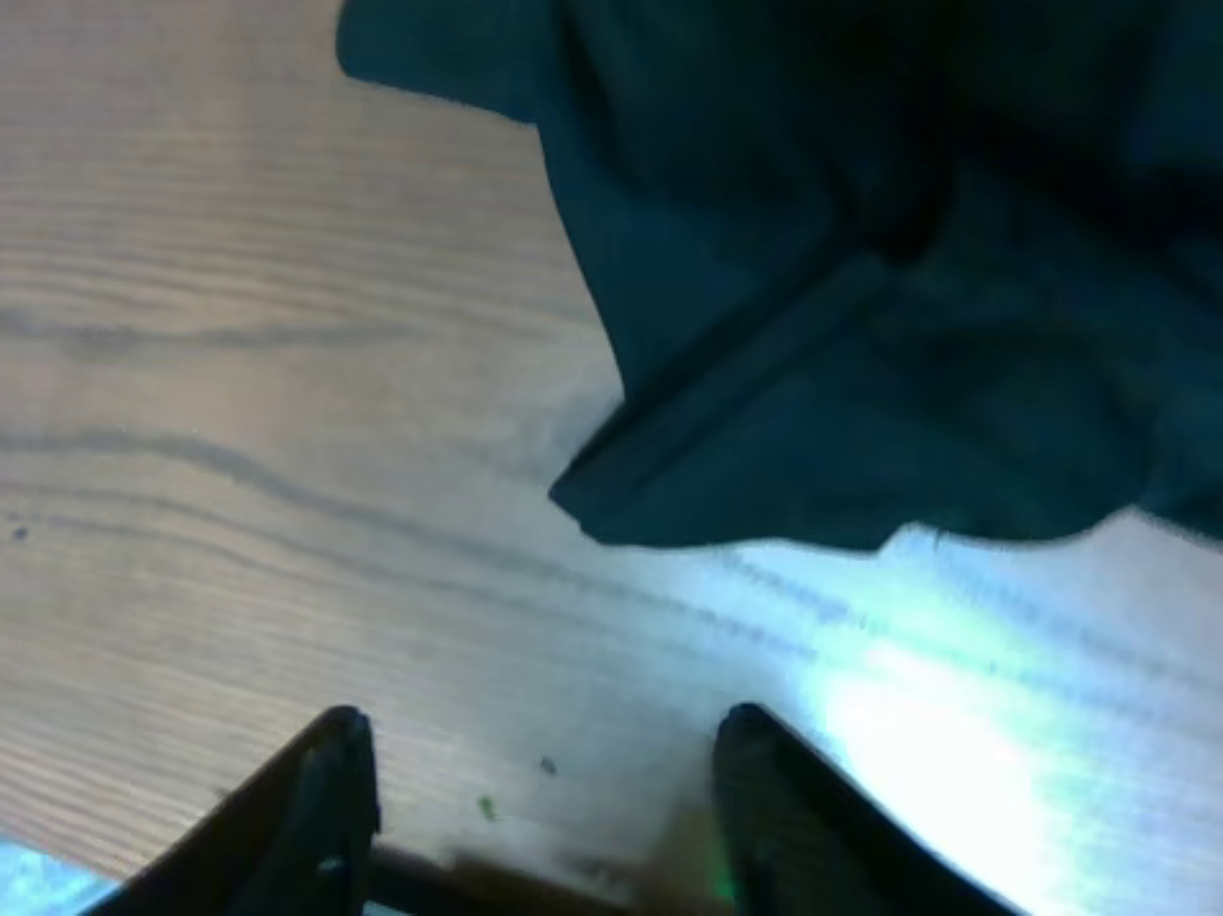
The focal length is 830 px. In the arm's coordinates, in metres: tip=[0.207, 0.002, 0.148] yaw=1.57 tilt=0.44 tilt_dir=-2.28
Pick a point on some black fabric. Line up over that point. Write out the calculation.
Black fabric: pixel (963, 221)
Where the gripper would land: (725, 483)
Error right in the picture ≈ 0.056 m
Error up in the picture ≈ 0.072 m
Picture right, in the arm's axes = (cos(yaw), sin(yaw)) = (cos(1.57), sin(1.57)) = (0.001, 1.000)
Picture up, in the arm's axes = (-sin(yaw), cos(yaw)) = (-1.000, 0.001)
Move = error right × picture right + error up × picture up = 0.056 × (0.001, 1.000) + 0.072 × (-1.000, 0.001) = (-0.072, 0.056) m
Goal = tip + move = (0.207, 0.002) + (-0.072, 0.056) = (0.135, 0.058) m
Distance to move = √((-0.072)² + 0.056²) = 0.091 m
Already lined up (within 0.02 m)? 0.091 ≥ 0.02, so no
